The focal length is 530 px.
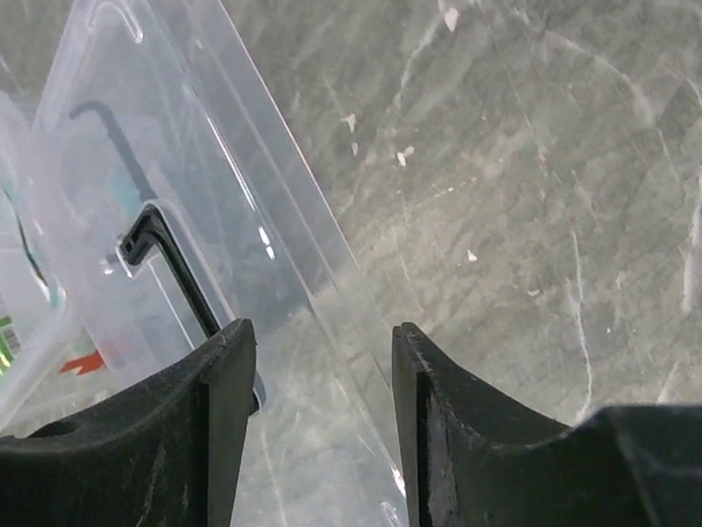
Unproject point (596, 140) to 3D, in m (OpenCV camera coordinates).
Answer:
(0.111, -0.055, 0.241)

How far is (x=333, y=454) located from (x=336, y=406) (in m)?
0.03

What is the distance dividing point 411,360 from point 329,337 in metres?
0.23

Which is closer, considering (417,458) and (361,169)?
(417,458)

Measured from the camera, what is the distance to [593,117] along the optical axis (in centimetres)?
24.0

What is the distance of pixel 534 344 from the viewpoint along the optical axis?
26.5 cm

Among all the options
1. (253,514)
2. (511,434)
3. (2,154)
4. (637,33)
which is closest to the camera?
(511,434)

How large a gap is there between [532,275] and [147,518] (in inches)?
8.90

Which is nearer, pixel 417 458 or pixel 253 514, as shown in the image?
pixel 417 458

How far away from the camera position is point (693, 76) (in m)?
0.22

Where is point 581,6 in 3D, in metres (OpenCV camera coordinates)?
(0.104, -0.116, 0.239)

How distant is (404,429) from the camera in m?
0.12

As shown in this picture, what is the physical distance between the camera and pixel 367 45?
30.1 cm

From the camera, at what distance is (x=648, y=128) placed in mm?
229

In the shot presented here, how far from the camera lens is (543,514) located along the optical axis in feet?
0.16

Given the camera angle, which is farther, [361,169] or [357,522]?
[357,522]

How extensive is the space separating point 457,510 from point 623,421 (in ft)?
0.14

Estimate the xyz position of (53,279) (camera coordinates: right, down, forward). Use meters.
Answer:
(-0.168, 0.009, 0.295)

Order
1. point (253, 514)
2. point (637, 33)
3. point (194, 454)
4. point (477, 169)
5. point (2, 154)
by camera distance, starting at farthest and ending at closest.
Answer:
point (253, 514)
point (2, 154)
point (477, 169)
point (637, 33)
point (194, 454)

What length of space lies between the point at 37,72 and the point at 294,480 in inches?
17.66

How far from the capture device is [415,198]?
0.29m

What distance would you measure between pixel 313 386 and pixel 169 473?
0.894 ft

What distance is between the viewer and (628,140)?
23.4 cm
